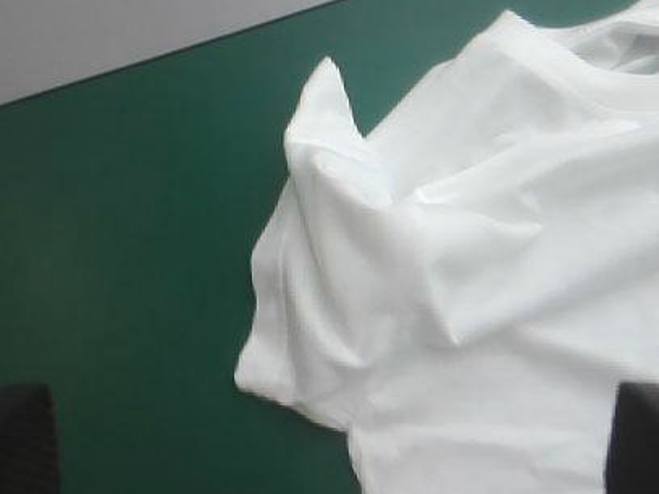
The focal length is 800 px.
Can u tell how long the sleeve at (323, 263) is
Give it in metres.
0.163 metres
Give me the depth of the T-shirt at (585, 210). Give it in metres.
0.395 metres
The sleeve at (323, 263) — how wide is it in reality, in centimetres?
7.2 centimetres
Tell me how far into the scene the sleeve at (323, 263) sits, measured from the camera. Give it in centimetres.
39.6 centimetres
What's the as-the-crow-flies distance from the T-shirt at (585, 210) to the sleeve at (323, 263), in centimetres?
13.2 centimetres
